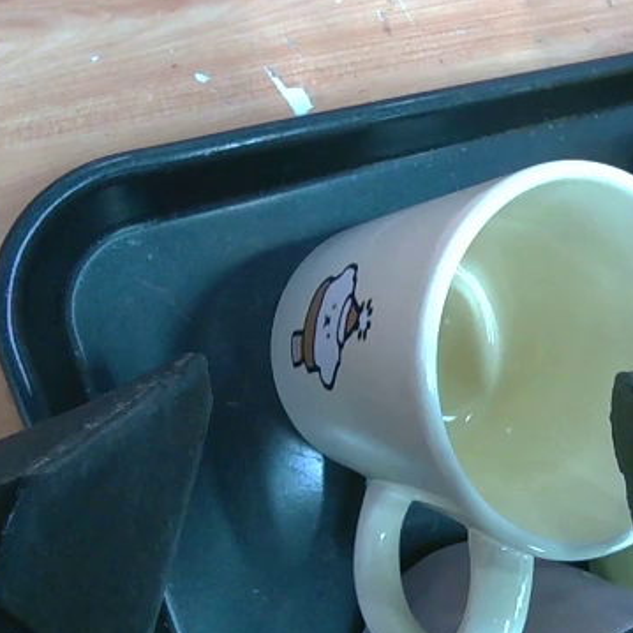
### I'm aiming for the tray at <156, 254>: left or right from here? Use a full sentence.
Horizontally, the tray at <156, 254> is offset from the gripper to the left.

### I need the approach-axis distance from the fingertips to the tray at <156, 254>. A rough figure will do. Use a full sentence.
Along where the gripper points, the separation between its tips and the tray at <156, 254> is 5 centimetres.

